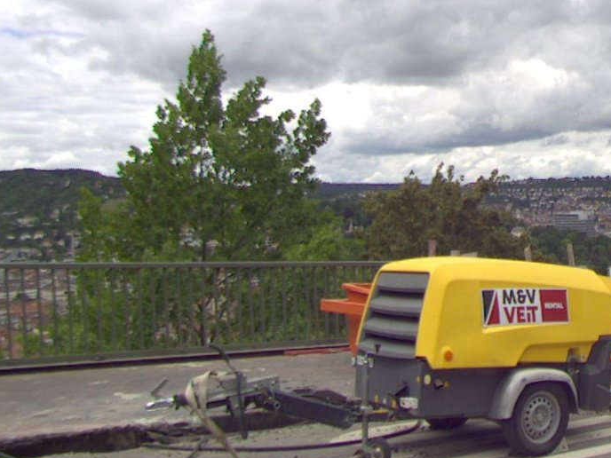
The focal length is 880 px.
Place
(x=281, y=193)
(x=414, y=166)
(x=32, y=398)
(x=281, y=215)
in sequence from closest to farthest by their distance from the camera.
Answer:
1. (x=32, y=398)
2. (x=281, y=193)
3. (x=281, y=215)
4. (x=414, y=166)

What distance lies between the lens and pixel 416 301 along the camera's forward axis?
20.2ft

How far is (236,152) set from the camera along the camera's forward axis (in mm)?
17294

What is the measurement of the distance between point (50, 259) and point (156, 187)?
25.7ft

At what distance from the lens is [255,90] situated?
18.9 meters

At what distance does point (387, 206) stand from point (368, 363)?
48.2 feet

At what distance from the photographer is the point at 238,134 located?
16677 millimetres

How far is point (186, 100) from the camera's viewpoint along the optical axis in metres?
18.0

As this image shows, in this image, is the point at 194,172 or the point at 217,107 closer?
the point at 217,107

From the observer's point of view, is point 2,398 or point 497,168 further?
point 497,168

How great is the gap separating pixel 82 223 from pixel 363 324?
12.8 meters

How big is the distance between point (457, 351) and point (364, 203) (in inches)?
623

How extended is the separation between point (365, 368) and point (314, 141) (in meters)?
11.3

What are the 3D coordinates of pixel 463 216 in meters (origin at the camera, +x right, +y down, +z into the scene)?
(3.63, -0.29, 20.13)

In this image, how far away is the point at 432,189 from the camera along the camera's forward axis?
22.4 meters

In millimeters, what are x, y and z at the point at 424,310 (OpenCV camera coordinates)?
(820, 535, 6001)

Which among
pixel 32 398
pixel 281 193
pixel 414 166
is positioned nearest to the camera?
pixel 32 398

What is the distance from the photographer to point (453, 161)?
2034cm

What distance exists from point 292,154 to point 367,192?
144 inches

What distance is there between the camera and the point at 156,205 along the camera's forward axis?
17611 millimetres

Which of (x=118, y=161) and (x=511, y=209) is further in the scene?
(x=511, y=209)

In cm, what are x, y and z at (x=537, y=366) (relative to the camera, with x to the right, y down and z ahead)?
(166, 96, 617)

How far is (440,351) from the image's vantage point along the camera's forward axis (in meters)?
5.96
